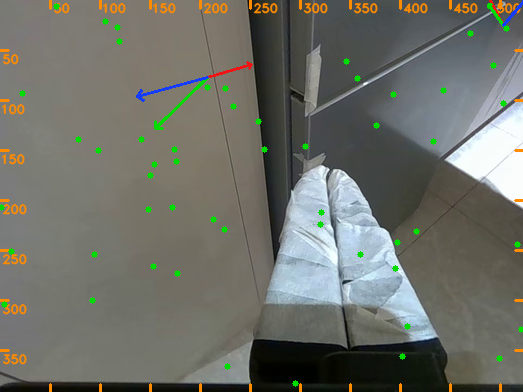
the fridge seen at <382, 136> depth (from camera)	28 inches.
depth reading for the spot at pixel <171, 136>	20 inches.
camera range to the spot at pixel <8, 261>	19 inches.
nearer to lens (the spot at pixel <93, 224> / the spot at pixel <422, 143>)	The spot at pixel <93, 224>.
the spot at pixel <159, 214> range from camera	23 inches.
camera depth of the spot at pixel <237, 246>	32 inches.
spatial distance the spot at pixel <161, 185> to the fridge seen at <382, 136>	17 inches.
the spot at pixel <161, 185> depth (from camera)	22 inches.
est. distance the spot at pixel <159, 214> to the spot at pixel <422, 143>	27 inches.
